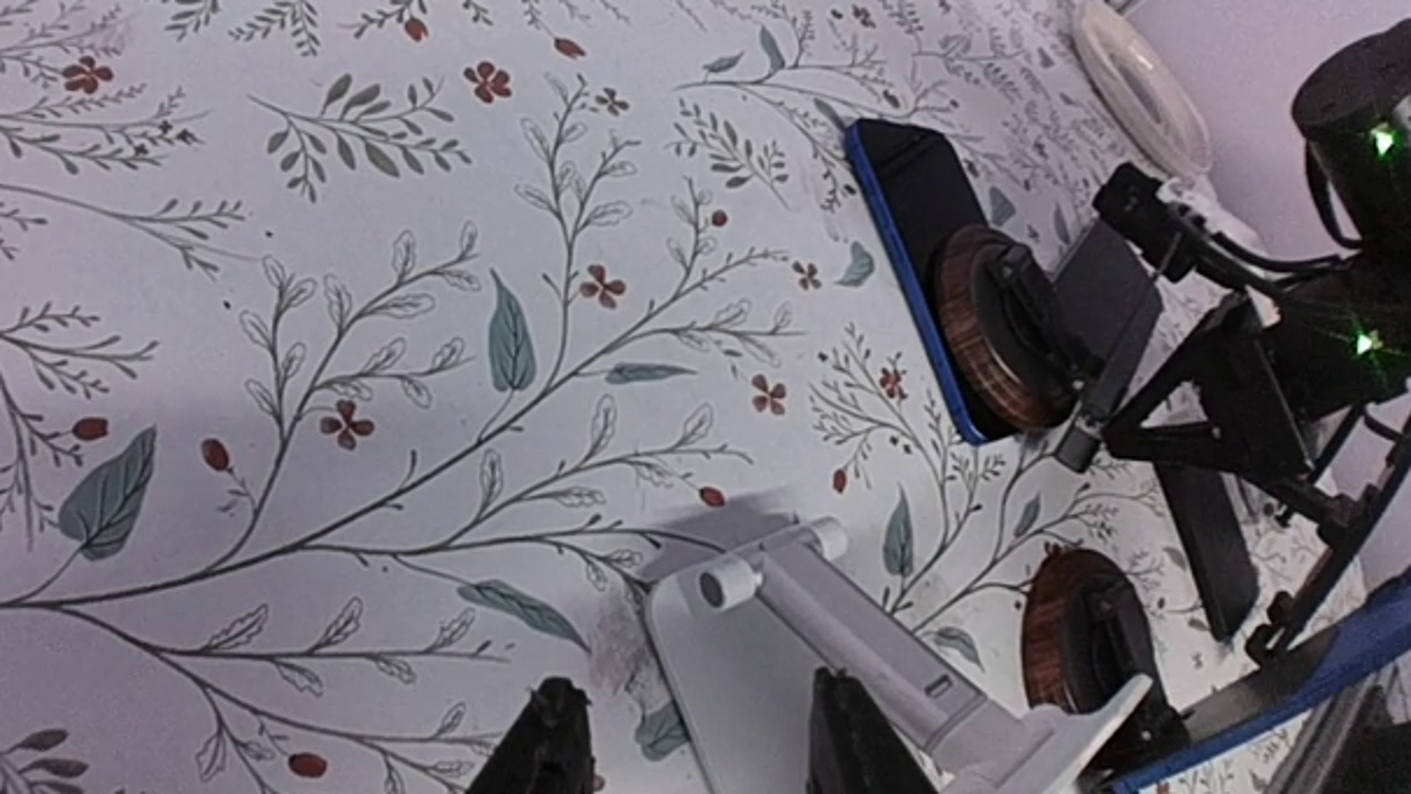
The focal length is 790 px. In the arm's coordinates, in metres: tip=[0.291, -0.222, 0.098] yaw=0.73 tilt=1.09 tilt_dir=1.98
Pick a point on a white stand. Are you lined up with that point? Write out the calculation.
White stand: at (795, 608)
Going straight down, the gripper lands at: (490, 716)
Gap right in the image ≈ 0.062 m
Gap up in the image ≈ 0.028 m
Image right, in the arm's axes = (cos(yaw), sin(yaw)) = (cos(0.73), sin(0.73)) = (0.745, 0.667)
Image up, in the arm's axes = (-sin(yaw), cos(yaw)) = (-0.667, 0.745)
Move = gap right · image right + gap up · image up = 0.062 · (0.745, 0.667) + 0.028 · (-0.667, 0.745) = (0.028, 0.062) m
New position = tip + move = (0.291, -0.222) + (0.028, 0.062) = (0.319, -0.160) m
Length of the move = √(0.028² + 0.062²) = 0.068 m
Lined up (within 0.02 m)? 0.068 ≥ 0.02, so no
